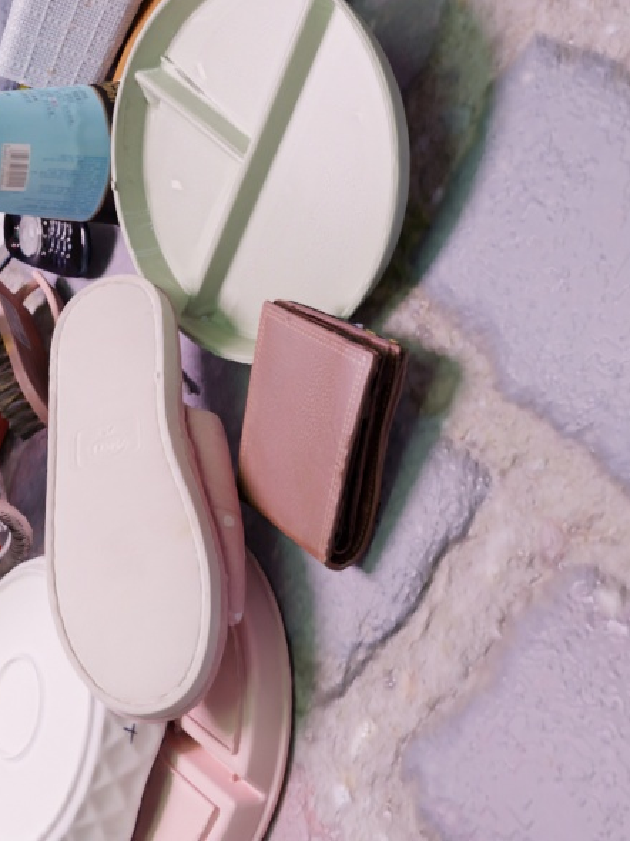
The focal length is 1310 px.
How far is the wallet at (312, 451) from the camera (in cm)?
69.2
